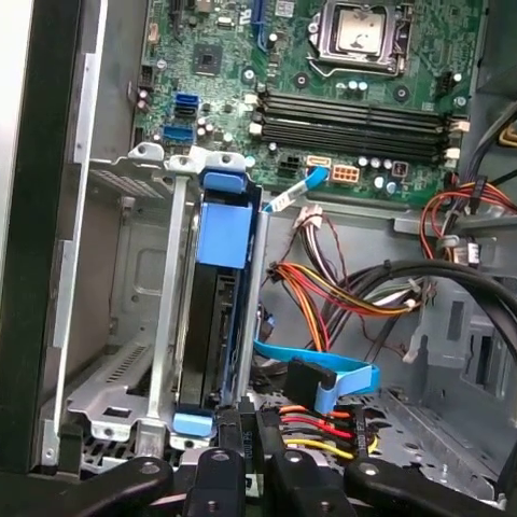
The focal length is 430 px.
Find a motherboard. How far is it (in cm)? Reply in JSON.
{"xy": [351, 86], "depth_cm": 31.1}
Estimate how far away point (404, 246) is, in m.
0.331
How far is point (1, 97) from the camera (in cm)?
34.2
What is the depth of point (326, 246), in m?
0.330
